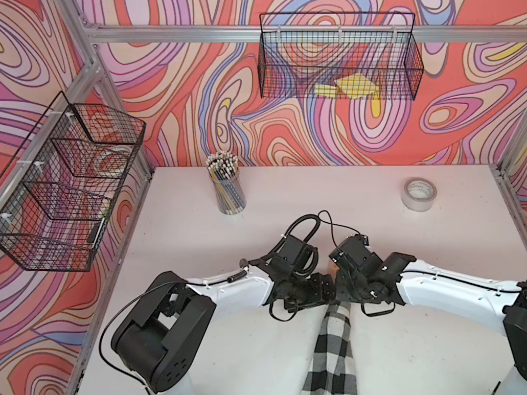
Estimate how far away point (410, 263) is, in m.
0.628
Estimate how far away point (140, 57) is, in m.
0.974
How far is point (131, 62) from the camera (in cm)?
97.8
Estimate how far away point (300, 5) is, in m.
0.894
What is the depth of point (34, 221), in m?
0.716
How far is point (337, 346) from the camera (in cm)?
81.8
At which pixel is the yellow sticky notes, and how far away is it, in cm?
(356, 85), 92.6 cm
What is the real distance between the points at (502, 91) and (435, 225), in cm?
42.4
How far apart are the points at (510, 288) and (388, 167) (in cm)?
78.0
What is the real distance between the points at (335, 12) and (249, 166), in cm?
56.0
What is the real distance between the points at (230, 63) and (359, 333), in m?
0.763
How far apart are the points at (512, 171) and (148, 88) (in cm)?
115.9
